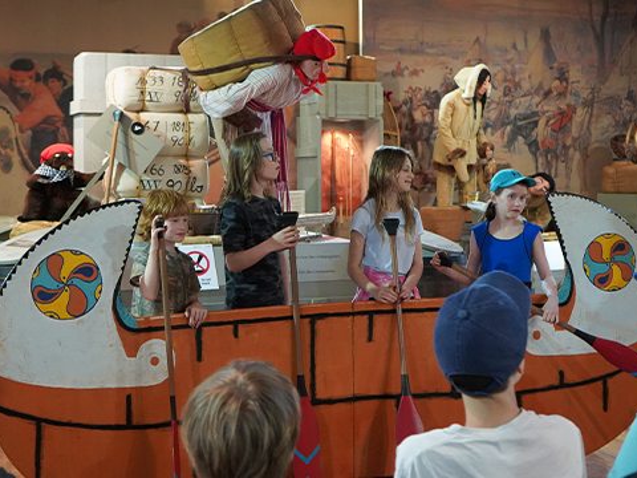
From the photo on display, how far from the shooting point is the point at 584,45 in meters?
10.4

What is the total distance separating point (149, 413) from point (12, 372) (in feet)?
1.61

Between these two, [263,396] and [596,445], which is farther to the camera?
[596,445]

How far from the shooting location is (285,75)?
3.56 m

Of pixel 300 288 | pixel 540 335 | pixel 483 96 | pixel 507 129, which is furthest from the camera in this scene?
pixel 507 129

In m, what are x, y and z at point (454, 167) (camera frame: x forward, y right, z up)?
(8.38, 1.46, 0.76)

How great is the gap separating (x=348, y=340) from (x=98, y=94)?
2.87m

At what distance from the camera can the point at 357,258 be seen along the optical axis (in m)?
3.24

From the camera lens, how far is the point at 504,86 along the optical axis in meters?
9.97

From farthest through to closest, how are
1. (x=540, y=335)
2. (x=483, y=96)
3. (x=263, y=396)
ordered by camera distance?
(x=483, y=96)
(x=540, y=335)
(x=263, y=396)

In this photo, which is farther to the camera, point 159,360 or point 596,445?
point 596,445

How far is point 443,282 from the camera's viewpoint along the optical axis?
14.8ft

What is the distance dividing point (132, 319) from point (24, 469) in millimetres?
630

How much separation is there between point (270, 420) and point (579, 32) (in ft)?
33.7

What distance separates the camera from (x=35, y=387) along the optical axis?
266 centimetres

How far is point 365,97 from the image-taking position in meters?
8.41

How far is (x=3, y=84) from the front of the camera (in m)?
7.78

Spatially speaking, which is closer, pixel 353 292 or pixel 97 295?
pixel 97 295

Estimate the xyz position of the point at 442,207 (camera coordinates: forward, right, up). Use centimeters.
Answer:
(738, 117, 29)

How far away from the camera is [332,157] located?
8.72 m

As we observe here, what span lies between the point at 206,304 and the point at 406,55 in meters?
6.36

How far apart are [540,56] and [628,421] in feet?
25.2

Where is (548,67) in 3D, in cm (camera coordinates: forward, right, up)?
(1019, 299, 223)
